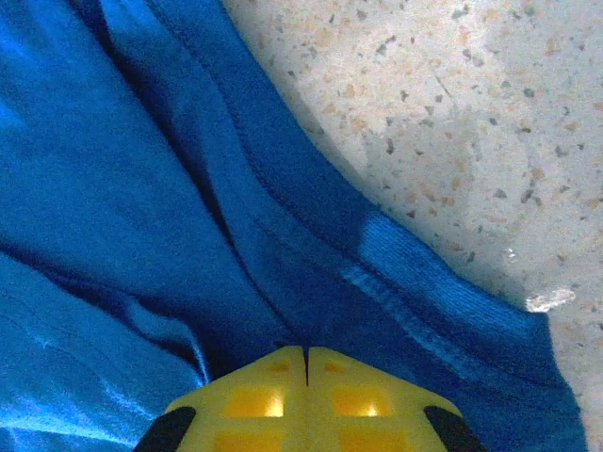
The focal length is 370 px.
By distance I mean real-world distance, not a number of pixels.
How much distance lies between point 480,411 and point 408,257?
0.150 ft

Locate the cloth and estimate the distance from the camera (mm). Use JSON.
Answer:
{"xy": [112, 188], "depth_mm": 111}

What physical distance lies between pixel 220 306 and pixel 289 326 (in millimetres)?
22

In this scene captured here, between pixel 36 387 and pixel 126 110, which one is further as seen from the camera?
pixel 36 387

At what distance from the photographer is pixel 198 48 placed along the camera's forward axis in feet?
0.323

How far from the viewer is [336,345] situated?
105 mm

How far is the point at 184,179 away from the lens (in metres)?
0.106

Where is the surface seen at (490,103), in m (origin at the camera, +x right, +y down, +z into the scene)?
(0.045, -0.030, 0.087)

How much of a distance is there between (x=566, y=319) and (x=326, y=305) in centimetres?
6.1

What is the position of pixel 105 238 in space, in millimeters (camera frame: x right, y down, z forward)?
(-62, 3, 115)

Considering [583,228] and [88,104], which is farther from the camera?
[88,104]

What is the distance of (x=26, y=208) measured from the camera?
120 millimetres

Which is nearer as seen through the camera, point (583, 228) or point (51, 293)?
point (583, 228)

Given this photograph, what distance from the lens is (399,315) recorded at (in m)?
0.099

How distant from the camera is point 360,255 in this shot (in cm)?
9.9

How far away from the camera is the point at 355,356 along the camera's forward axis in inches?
4.11

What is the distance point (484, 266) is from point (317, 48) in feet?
0.233

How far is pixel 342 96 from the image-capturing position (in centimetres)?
9.6
